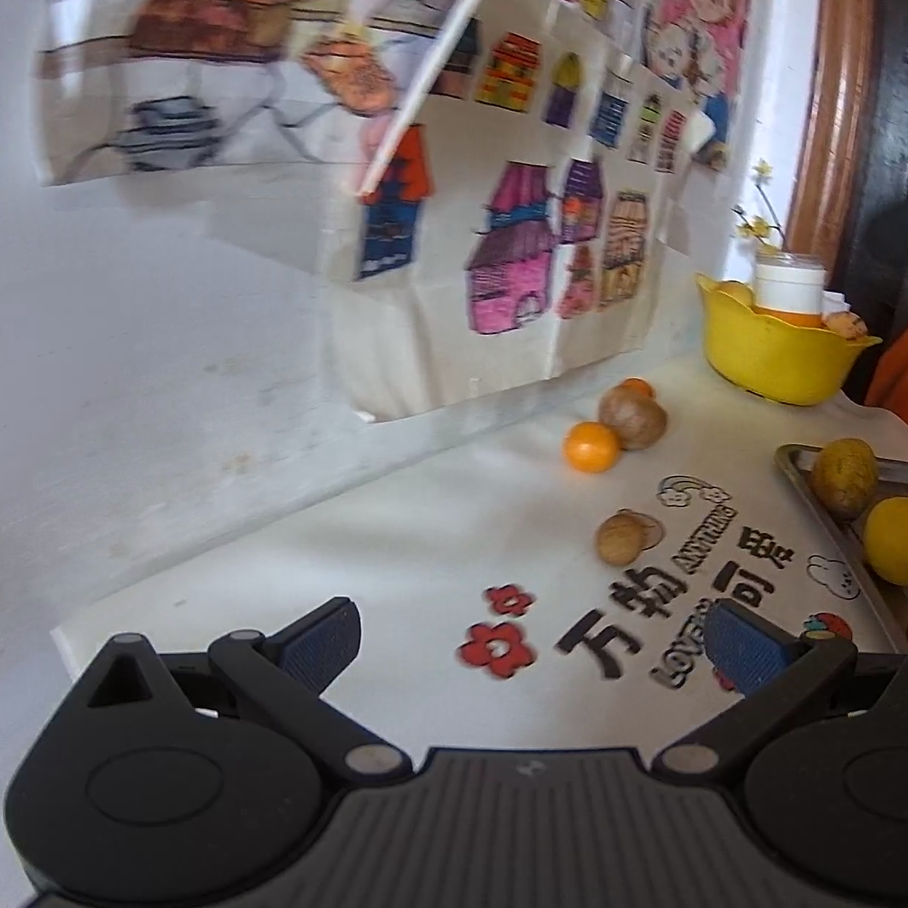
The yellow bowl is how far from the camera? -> 0.504 meters.
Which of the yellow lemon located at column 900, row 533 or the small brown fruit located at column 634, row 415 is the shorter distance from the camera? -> The yellow lemon.
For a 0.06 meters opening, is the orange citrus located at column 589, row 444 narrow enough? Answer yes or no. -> Yes.
